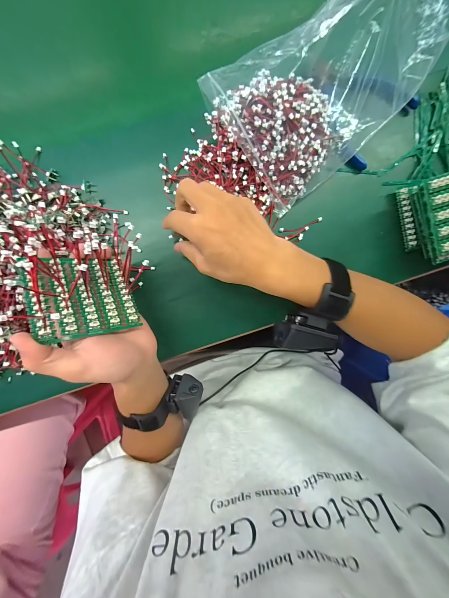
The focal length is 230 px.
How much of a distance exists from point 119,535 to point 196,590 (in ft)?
0.31

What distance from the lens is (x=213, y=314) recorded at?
0.32 m

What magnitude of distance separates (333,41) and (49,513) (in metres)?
0.93

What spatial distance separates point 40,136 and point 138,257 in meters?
0.46

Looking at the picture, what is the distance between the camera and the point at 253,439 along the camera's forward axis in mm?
284

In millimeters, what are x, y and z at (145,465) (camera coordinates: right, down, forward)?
(-97, 205, 283)

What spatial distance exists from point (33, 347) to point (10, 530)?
0.57 metres

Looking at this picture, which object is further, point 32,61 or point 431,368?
point 32,61

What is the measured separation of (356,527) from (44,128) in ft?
2.61

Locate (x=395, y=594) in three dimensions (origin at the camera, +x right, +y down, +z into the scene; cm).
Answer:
(11.0, 19.0, 14.8)

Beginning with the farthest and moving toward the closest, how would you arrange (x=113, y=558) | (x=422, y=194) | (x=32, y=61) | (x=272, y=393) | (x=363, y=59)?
(x=32, y=61) > (x=272, y=393) > (x=422, y=194) > (x=363, y=59) > (x=113, y=558)

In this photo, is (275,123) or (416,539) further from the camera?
(275,123)

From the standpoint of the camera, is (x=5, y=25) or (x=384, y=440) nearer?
(x=384, y=440)

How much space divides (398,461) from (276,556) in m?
0.14

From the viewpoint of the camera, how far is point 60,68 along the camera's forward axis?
1.522 ft

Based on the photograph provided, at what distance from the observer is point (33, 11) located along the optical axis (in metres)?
0.41

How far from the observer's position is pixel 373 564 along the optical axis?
0.534 feet

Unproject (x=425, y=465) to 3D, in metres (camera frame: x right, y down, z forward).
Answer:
(0.174, 0.145, 0.200)

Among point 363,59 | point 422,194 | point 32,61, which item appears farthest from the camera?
point 32,61

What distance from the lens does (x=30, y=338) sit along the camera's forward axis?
0.581 feet

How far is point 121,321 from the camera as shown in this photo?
228mm

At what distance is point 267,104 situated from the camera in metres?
0.24

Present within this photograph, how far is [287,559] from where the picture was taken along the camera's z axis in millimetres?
166
